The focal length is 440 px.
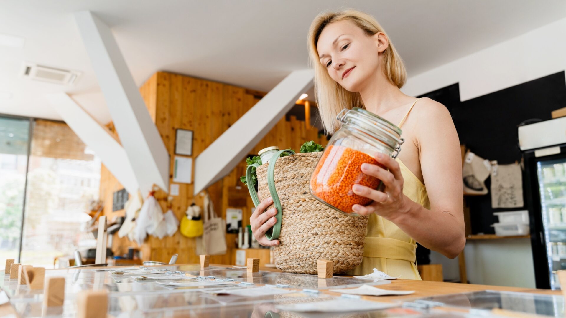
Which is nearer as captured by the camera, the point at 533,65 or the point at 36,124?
the point at 533,65

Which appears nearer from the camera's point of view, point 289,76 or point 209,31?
point 209,31

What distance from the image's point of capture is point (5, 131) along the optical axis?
6.28 metres

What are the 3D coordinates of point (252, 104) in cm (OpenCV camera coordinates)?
(-38, -69, 555)

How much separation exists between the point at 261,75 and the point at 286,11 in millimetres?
1470

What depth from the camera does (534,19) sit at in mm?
3723

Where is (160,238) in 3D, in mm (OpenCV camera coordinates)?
(-1237, 804, 4445)

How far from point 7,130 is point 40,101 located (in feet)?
3.44

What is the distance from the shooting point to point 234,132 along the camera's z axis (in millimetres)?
4695

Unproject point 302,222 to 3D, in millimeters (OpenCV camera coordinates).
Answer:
(41, 130, 909)

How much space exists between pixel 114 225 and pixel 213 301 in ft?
16.7

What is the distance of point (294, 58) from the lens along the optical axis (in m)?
4.46

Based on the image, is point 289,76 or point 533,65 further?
point 289,76

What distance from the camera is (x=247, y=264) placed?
93cm

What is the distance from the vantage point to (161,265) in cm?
129

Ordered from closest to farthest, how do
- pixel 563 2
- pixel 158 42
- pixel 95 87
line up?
pixel 563 2 < pixel 158 42 < pixel 95 87

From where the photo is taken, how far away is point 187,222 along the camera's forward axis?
4633 mm

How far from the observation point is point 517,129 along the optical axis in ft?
12.8

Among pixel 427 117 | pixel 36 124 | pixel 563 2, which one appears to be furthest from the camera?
pixel 36 124

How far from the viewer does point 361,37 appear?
111 cm

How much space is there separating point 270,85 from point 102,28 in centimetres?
215

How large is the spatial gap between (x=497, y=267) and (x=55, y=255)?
5.73 metres

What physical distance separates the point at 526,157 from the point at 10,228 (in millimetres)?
6328
